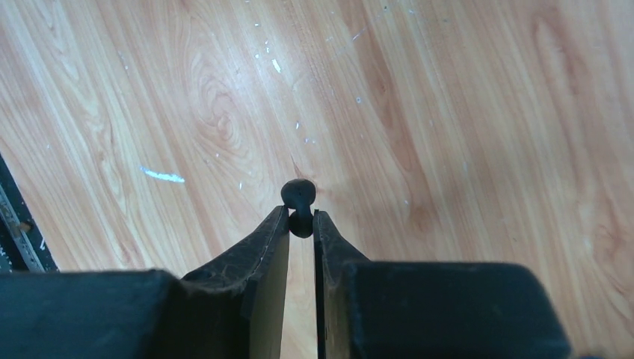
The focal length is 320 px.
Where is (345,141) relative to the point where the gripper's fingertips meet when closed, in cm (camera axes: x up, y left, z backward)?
(4.0, -2.6, -4.9)

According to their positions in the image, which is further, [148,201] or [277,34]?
[148,201]

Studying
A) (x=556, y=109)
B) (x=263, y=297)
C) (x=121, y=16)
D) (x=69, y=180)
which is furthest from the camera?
(x=69, y=180)

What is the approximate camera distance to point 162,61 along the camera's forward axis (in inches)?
8.02

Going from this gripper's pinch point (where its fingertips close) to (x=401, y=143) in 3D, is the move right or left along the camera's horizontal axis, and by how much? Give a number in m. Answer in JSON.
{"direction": "right", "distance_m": 0.059}

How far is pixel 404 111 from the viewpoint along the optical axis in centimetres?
19.1

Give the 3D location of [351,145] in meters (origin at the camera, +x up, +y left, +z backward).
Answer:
(0.020, -0.023, -0.198)

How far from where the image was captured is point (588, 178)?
7.25 inches

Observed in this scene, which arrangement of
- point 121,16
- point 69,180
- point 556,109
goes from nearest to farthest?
point 556,109
point 121,16
point 69,180

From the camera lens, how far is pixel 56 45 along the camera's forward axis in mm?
211

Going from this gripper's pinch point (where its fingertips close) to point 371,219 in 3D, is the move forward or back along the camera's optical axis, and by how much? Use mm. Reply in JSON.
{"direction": "forward", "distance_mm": 55}

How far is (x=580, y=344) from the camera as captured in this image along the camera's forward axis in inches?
7.91

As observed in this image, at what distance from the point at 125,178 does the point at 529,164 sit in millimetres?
259

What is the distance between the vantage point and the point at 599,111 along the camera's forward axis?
0.583ft

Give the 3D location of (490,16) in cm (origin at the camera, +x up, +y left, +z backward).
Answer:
(8.9, -9.8, -17.7)

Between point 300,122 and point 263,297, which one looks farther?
point 300,122

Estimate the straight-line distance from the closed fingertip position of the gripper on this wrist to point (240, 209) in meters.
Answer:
0.08

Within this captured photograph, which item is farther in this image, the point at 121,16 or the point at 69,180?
the point at 69,180

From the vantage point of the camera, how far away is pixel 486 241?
198mm

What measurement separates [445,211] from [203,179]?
0.16 metres

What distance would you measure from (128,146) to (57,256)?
106 millimetres

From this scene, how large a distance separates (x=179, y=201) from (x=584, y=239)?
0.841 feet

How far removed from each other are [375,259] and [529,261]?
9.4 cm

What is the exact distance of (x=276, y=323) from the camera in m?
0.10

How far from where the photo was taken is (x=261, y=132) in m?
0.20

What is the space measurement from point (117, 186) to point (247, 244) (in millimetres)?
169

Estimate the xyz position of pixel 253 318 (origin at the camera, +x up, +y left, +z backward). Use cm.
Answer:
(-2.7, 1.2, -6.1)
